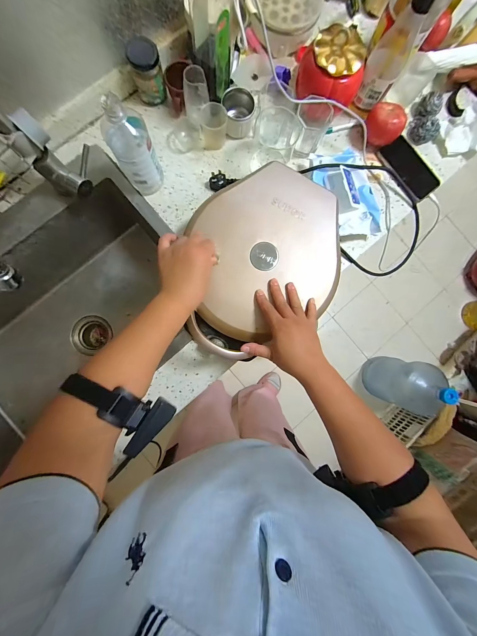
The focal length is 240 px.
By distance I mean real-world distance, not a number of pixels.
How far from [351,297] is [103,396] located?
1.375m

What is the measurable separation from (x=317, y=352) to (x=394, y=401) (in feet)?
3.551

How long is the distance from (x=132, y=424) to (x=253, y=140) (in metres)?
0.589

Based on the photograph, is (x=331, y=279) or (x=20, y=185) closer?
(x=331, y=279)

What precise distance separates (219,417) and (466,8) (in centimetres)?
123.8

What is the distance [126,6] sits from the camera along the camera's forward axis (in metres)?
0.427

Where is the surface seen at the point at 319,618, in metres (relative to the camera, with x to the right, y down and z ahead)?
(0.053, 0.197, 0.160)

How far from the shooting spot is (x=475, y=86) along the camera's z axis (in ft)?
1.911

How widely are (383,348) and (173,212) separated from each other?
133.7cm

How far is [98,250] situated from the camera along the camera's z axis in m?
0.669

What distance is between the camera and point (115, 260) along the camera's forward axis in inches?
27.06

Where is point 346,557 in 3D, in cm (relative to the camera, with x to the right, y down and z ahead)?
(8.3, 18.4, 18.8)

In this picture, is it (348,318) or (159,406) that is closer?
(159,406)

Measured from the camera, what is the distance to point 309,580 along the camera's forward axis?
0.581 feet

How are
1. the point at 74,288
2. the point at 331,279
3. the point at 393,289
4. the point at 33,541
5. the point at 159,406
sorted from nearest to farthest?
1. the point at 33,541
2. the point at 159,406
3. the point at 331,279
4. the point at 74,288
5. the point at 393,289

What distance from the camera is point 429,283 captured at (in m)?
1.319

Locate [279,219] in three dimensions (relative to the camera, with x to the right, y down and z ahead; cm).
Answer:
(7.0, -17.1, 42.3)

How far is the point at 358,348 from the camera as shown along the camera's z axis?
1.383 metres

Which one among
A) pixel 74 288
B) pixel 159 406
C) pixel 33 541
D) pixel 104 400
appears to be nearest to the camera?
pixel 33 541

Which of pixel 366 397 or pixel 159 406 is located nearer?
pixel 159 406

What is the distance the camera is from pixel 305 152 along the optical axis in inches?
21.86

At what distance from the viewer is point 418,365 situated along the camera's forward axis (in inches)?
42.01

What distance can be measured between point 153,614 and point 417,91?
0.908m
